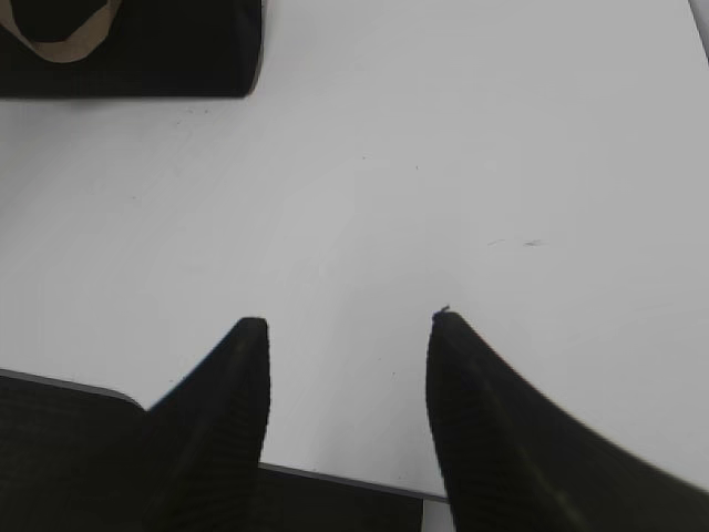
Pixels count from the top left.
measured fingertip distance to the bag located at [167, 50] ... 0.373 metres
